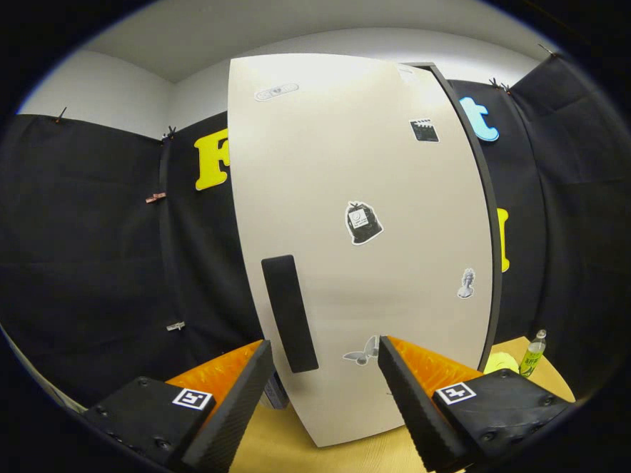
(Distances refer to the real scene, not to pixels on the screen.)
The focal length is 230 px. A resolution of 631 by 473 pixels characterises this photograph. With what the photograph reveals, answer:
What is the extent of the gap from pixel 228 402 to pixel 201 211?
0.913 m

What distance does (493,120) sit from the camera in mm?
621

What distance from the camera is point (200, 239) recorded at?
33.94 inches

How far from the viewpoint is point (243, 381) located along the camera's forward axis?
0.303ft

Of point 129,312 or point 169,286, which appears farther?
point 169,286

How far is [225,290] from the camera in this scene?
85.1 cm

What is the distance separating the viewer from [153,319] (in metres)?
0.739

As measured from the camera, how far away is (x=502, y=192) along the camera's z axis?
649mm

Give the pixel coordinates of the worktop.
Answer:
(317, 463)

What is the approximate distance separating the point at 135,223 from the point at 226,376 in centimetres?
97.4

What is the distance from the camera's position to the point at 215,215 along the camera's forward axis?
84.7cm

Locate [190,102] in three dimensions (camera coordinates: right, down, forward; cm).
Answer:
(-65.4, -80.7, 89.5)

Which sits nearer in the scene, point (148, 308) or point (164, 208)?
point (148, 308)

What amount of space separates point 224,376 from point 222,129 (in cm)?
99.3

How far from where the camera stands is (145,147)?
80.5 cm

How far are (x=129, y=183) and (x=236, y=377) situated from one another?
1.036 meters

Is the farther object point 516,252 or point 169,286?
point 169,286

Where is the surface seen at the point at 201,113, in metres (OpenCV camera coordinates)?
(-0.544, -0.671, 0.869)
